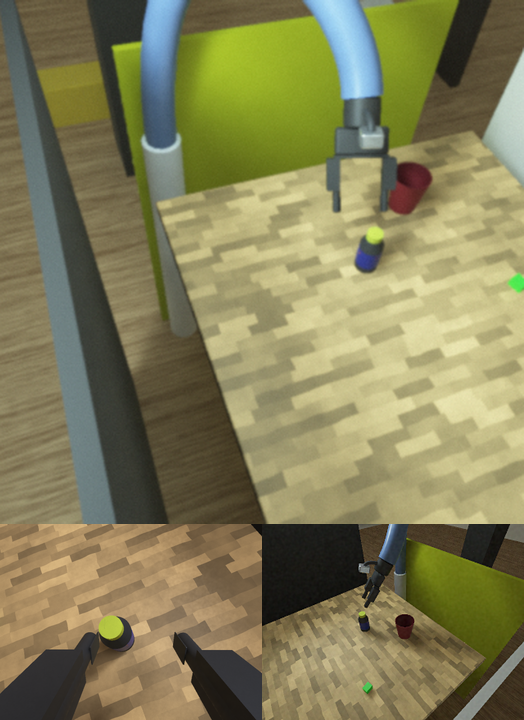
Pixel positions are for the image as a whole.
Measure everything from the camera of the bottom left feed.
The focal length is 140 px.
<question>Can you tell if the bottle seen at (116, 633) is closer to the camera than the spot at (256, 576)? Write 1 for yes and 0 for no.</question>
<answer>1</answer>
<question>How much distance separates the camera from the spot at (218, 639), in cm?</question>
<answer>25.6 cm</answer>
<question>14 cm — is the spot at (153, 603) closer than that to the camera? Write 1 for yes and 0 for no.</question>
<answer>0</answer>
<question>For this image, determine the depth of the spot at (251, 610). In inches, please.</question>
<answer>10.4 in</answer>
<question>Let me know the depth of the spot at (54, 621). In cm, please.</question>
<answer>29.5 cm</answer>
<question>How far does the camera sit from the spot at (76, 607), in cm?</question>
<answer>29.9 cm</answer>
